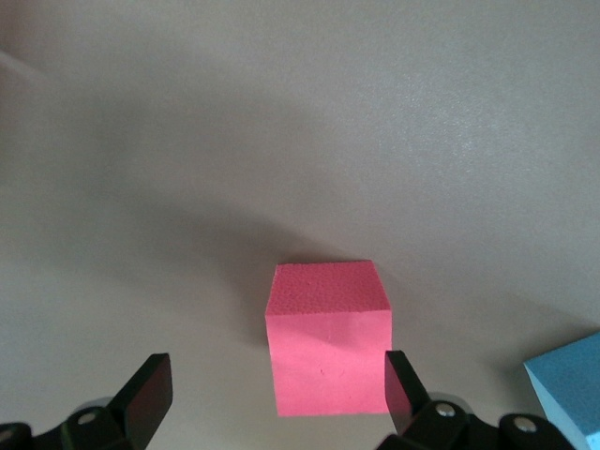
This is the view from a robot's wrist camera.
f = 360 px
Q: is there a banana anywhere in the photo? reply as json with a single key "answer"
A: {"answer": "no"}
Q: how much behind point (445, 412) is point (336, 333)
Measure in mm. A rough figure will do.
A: 71 millimetres.
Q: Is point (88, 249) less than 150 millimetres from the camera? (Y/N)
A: N.
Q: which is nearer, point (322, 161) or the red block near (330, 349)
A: The red block near (330, 349).
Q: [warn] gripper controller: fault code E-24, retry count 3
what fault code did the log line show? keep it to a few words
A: fault code E-24
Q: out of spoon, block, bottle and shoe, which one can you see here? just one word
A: block
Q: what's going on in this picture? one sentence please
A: a robot gripper's two black fingers are reaching toward a pink block on a plain grayish surface, with part of a blue block at the right edge.
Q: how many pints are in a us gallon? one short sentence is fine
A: there are 8 pints in a us gallon.
